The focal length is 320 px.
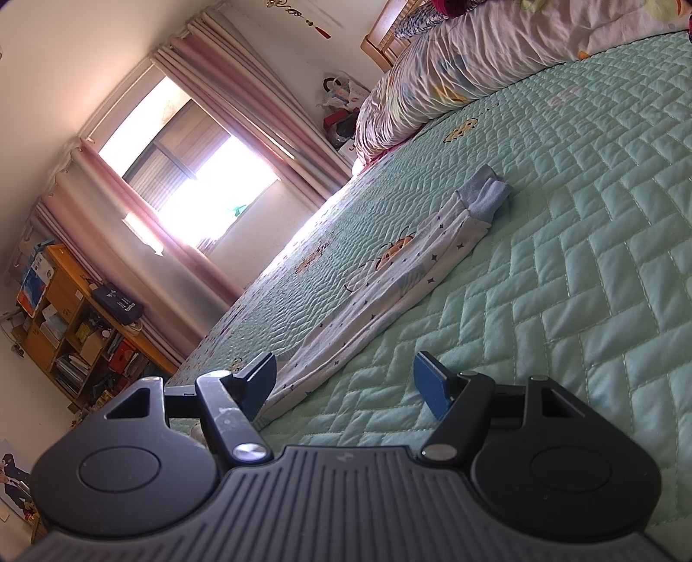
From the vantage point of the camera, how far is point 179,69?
1.967 meters

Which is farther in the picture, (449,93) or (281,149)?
(281,149)

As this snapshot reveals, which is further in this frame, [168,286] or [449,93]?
[168,286]

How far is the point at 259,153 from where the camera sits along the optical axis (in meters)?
2.298

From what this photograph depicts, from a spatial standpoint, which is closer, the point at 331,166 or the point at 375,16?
the point at 375,16

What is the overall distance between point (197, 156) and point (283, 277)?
278.5cm

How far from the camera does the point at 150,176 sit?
2.845 metres

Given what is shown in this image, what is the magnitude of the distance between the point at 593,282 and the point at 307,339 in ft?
0.861

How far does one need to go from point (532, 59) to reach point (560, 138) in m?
0.293

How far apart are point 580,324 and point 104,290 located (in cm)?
269.6

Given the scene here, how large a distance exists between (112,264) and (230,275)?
40.46 inches

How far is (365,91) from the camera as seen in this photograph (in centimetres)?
209.9

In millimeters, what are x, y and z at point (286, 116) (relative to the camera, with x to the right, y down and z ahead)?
(-455, -1268, 2206)

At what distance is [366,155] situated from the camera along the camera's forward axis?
1.336 meters

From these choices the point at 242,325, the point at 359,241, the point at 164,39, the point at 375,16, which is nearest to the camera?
the point at 359,241

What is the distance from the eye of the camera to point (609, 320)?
8.6 cm

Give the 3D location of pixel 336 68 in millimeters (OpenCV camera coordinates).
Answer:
(-70, -1671, 2126)

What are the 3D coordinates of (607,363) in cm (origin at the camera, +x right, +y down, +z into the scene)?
(8.5, 2.7, 7.7)

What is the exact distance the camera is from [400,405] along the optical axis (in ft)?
0.482

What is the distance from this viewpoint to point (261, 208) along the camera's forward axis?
2459 mm

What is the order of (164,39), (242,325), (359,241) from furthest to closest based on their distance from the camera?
(164,39) → (242,325) → (359,241)

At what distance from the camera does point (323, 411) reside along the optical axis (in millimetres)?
200

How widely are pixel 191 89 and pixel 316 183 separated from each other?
133.5 cm
